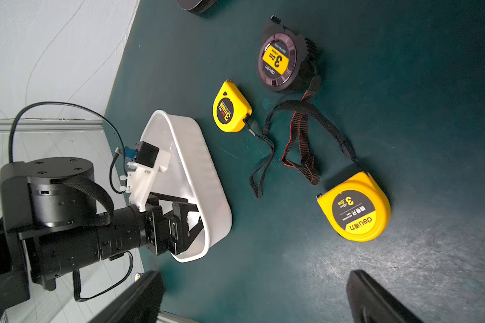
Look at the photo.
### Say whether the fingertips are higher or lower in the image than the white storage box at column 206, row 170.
Lower.

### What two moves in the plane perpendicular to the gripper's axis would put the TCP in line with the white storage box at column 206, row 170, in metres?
Left by 0.075m; down by 0.059m.

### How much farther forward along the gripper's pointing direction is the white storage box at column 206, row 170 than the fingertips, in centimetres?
Approx. 23.5cm.

